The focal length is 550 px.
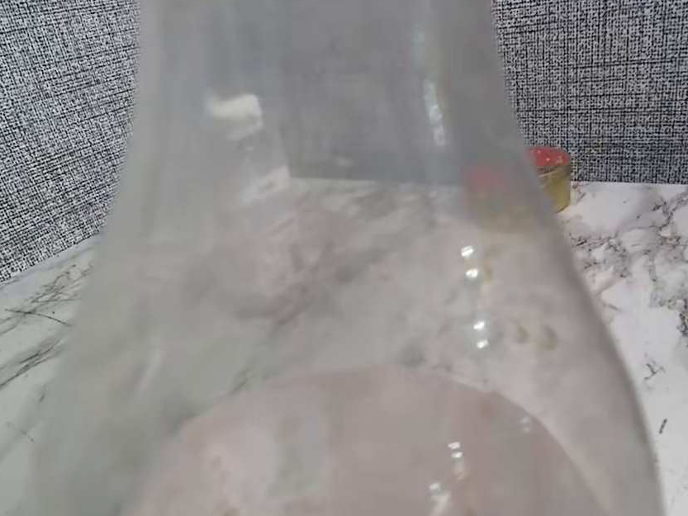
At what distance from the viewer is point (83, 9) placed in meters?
0.679

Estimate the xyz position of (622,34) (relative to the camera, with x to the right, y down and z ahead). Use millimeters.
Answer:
(288, -216, 562)

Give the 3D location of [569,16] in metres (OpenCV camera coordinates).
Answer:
(0.240, -0.239, 0.580)

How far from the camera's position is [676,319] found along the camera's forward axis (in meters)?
0.354

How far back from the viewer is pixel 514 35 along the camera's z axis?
618mm

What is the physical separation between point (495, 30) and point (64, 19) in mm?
502

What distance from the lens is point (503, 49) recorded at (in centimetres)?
63.0

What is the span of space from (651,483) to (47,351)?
44.0 centimetres

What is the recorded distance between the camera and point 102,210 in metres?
0.724

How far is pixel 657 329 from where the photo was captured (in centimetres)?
34.9

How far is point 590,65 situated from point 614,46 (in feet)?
0.094

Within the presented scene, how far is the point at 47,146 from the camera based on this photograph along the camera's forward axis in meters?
0.663

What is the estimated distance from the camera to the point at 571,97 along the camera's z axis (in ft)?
2.015
